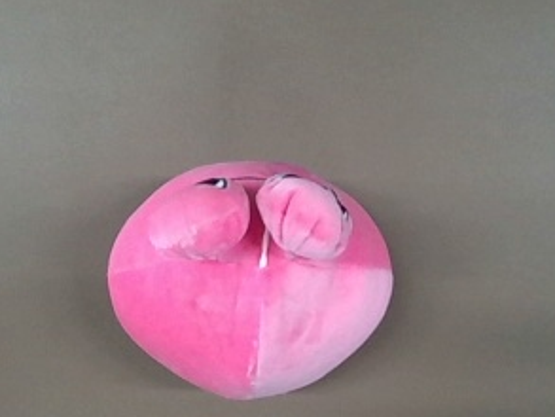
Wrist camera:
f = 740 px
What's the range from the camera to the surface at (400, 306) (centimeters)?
56.0 centimetres.

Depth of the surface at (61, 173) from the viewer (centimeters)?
Roughly 55.2 centimetres from the viewpoint.

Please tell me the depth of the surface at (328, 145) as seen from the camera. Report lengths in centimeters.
Approximately 55.4 centimetres.

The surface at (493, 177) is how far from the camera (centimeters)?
It's 55.7 centimetres away.

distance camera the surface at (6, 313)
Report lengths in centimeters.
Approximately 55.5 centimetres.

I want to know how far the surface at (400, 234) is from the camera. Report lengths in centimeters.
Somewhere near 55.8 centimetres.

